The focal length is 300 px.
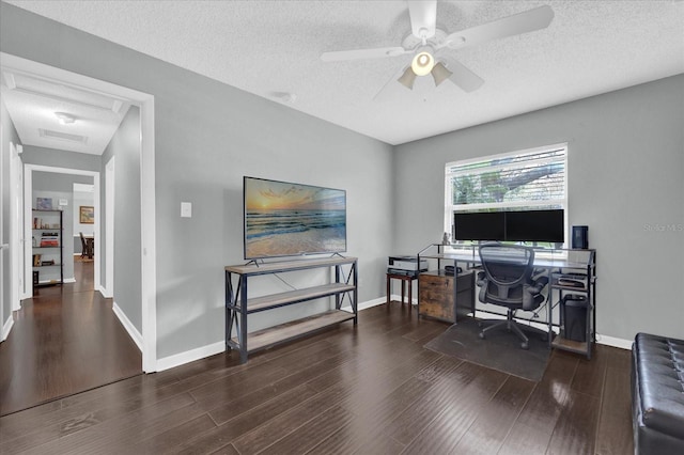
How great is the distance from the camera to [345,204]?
3.83 m

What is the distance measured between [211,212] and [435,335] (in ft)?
8.64

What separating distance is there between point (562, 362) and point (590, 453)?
122 centimetres

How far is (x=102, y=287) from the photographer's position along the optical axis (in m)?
5.39

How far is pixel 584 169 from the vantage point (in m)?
3.17

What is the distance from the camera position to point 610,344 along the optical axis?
2.98 m

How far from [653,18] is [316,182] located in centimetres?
305

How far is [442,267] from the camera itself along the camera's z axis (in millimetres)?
4262

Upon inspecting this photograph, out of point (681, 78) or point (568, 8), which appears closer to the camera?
point (568, 8)

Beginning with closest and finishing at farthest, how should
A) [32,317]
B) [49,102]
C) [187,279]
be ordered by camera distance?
[187,279], [49,102], [32,317]

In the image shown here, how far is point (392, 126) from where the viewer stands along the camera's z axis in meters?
4.05

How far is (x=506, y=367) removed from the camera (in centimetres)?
252

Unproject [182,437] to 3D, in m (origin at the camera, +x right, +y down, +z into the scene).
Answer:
(-0.90, 1.18, 1.68)

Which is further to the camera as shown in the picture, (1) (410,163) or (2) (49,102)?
(1) (410,163)

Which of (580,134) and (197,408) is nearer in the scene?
(197,408)

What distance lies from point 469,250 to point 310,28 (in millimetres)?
3281

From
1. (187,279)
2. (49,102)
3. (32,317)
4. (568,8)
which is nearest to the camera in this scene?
(568,8)

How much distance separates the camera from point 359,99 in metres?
3.21

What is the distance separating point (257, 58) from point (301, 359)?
2.59 meters

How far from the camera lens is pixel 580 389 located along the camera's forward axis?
2184mm

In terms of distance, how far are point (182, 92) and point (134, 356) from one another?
2.40m

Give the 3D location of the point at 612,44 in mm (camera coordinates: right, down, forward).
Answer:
(2007, -1358, 2221)

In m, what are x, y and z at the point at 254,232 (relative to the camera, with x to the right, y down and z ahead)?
(-0.83, 0.05, 2.86)
